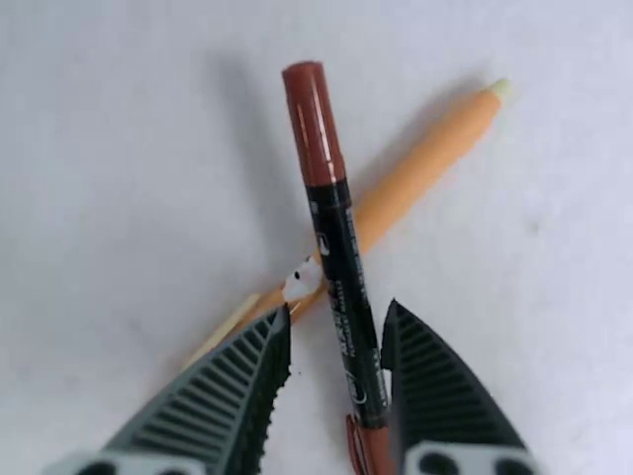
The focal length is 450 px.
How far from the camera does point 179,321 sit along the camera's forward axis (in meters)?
0.148

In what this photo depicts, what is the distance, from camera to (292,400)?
159mm

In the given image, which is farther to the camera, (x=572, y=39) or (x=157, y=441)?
(x=572, y=39)

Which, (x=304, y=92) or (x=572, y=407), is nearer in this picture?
(x=304, y=92)

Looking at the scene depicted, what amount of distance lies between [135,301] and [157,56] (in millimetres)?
75

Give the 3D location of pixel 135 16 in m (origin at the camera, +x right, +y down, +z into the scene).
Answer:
(-0.051, -0.062, 0.125)

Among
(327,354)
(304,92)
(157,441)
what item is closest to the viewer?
(157,441)

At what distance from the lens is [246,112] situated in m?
0.134

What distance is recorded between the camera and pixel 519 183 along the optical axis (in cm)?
14.5

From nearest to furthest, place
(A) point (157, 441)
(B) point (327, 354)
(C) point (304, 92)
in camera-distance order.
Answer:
1. (A) point (157, 441)
2. (C) point (304, 92)
3. (B) point (327, 354)

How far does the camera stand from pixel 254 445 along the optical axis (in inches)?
3.68

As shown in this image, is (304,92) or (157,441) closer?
(157,441)

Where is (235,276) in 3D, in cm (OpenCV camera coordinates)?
(-2.7, 1.2, 14.6)

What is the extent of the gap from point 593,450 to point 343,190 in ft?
0.492

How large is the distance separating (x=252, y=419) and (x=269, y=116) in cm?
8.6

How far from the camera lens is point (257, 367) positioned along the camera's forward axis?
0.340ft

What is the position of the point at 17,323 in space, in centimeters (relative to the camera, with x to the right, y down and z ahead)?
(-9.6, 2.7, 14.2)

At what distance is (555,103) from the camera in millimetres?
138

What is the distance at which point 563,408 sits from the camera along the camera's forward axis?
168mm

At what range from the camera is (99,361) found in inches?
5.86

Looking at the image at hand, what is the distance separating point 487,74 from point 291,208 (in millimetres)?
72

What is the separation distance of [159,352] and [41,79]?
90 mm

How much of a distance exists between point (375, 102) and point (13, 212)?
11.4 cm
